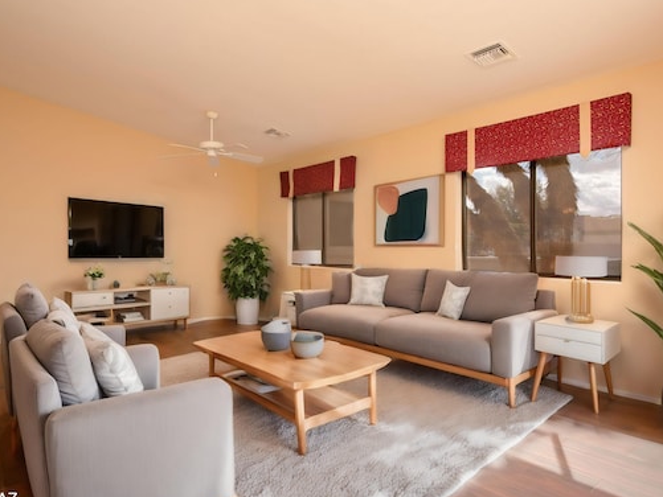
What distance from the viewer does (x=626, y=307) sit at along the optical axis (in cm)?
316

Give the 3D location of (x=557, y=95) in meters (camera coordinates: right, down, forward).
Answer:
(1.98, -1.34, 3.52)

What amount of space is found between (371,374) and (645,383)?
217 cm

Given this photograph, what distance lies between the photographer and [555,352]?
293 centimetres

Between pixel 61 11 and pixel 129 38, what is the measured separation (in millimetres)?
485

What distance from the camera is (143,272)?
19.0 ft

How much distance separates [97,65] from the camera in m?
3.88

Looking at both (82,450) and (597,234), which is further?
(597,234)

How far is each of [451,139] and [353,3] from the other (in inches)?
79.7

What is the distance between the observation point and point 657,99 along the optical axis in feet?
9.92

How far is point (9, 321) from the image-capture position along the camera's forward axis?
2.20 meters

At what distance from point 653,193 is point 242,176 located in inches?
219

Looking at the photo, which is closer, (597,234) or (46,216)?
(597,234)

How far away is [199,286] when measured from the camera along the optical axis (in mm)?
6311

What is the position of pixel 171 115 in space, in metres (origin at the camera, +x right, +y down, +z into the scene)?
(-2.03, -1.69, 5.01)

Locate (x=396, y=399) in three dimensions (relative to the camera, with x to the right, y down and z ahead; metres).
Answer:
(0.48, 1.13, 3.02)

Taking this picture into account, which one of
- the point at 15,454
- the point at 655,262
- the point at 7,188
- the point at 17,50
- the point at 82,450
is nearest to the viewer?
the point at 82,450

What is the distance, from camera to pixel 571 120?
3.41 m

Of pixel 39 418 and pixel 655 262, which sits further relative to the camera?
pixel 655 262

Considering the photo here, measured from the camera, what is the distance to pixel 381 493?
1.88 meters

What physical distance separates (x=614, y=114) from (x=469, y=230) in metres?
1.63

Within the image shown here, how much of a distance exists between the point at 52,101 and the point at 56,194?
1171 mm

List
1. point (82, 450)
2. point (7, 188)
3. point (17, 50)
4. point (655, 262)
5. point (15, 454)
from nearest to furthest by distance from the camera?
point (82, 450) < point (15, 454) < point (655, 262) < point (17, 50) < point (7, 188)
